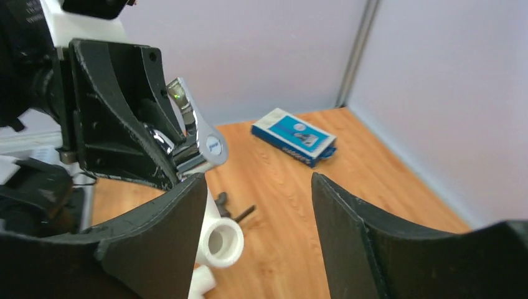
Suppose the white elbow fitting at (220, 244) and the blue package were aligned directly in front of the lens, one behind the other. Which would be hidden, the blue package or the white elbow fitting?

the blue package

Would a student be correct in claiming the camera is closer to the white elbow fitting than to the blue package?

yes

